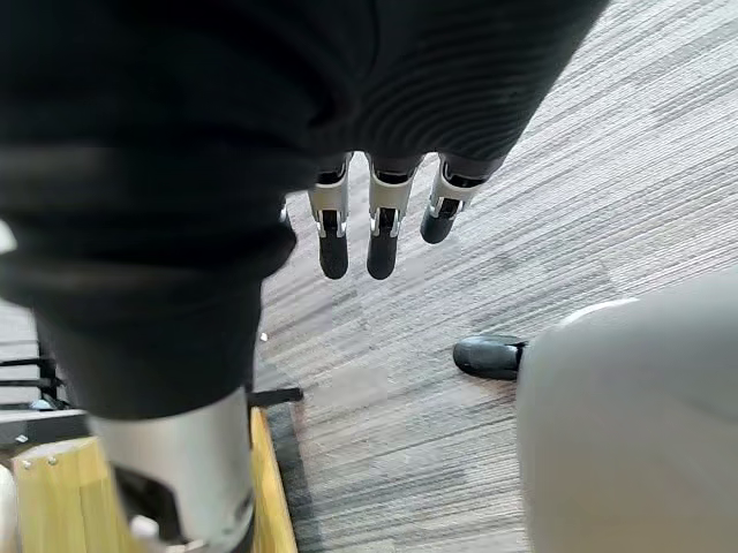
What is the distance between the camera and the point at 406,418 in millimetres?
588

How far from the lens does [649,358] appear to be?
0.141 m

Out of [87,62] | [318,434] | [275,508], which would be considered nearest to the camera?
[87,62]

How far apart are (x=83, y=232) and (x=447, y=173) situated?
96mm

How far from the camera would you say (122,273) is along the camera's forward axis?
4.1cm

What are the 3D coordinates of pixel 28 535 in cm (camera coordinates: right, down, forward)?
(-29.8, 22.1, 30.4)

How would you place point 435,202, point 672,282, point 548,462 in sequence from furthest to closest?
point 672,282 → point 548,462 → point 435,202

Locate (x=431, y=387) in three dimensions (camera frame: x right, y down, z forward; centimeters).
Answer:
(12.0, 16.2, 57.7)

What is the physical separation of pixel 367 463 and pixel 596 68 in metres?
0.739

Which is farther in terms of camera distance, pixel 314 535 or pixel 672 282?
pixel 314 535

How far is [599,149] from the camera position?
20.43 inches

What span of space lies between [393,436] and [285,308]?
1.099 ft

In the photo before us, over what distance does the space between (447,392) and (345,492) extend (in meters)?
0.263

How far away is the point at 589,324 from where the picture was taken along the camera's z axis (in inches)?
6.60

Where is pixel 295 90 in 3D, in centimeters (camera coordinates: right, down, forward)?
(-0.7, -2.3, 4.1)

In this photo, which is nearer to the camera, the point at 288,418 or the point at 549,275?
the point at 549,275

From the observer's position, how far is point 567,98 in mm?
547

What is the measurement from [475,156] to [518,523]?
589 millimetres

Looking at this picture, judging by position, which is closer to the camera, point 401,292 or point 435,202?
point 435,202

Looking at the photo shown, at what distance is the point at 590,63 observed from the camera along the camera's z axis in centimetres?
54.0

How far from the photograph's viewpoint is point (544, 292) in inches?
20.62

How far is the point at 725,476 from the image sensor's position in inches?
4.62

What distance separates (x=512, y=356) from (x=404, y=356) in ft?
0.581
